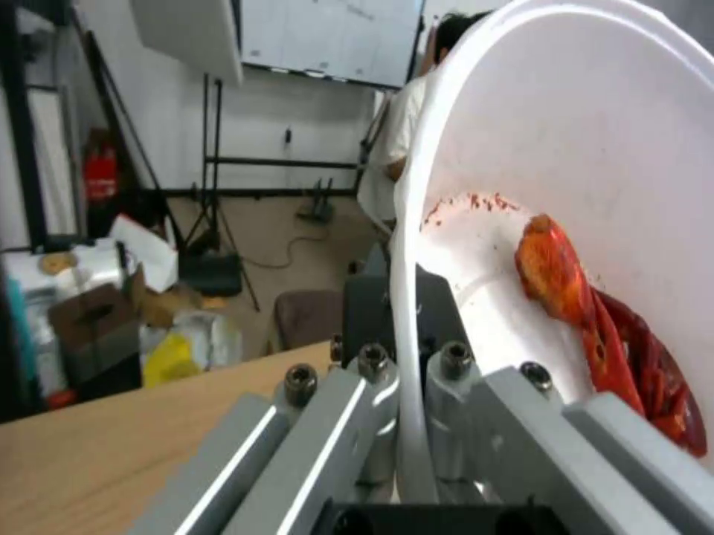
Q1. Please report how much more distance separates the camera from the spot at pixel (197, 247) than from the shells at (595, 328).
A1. By about 1.98 m.

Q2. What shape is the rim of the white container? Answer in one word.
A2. Round

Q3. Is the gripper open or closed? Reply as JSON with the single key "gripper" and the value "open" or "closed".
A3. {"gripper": "closed"}

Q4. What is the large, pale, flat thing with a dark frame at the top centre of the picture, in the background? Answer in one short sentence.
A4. It is a whiteboard.

